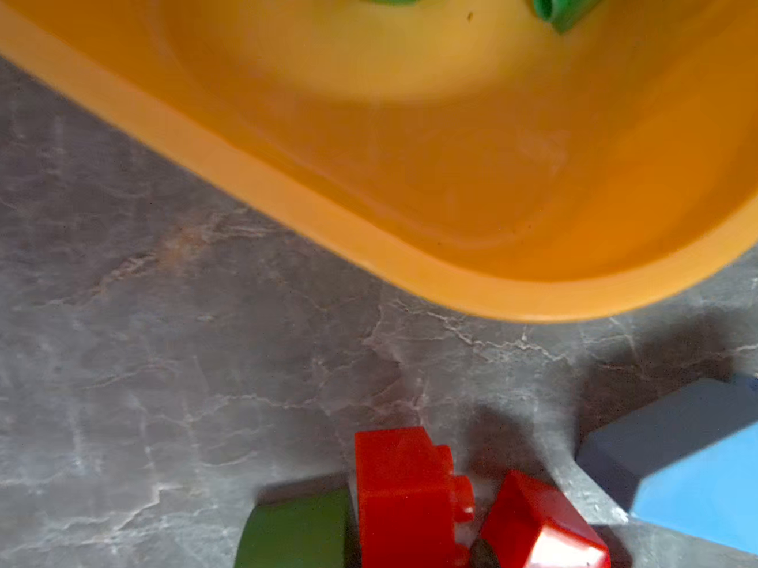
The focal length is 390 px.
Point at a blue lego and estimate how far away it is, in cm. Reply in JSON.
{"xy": [713, 464], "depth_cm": 9.9}
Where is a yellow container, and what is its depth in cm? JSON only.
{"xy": [536, 174], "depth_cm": 11.5}
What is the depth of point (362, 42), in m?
0.110
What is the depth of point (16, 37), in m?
0.050
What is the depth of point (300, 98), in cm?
11.1
